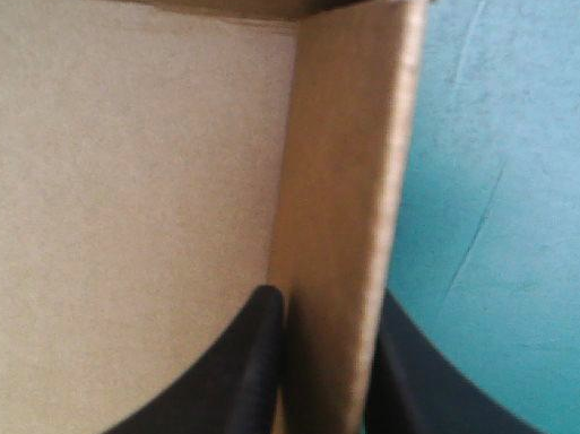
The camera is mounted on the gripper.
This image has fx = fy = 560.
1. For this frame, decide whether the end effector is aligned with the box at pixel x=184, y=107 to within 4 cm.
no
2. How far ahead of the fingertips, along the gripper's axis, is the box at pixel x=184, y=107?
about 67 mm
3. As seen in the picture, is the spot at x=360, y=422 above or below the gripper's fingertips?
below
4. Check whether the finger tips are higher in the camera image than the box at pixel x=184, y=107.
no
